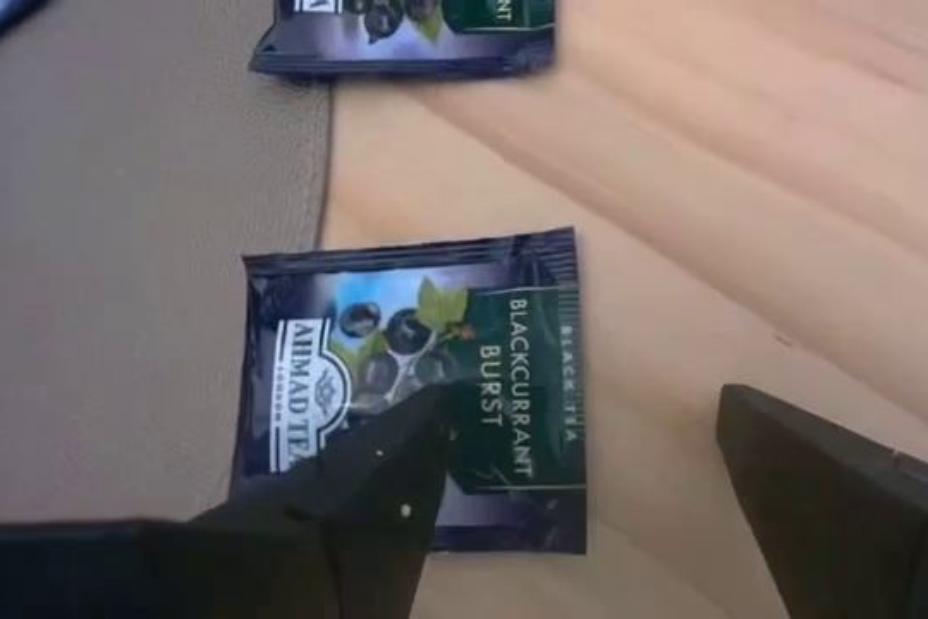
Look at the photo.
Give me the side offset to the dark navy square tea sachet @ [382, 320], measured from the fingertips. About 4.5 cm to the left, I think.
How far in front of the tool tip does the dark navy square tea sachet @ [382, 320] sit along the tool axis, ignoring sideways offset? 1.6 cm along the approach axis.
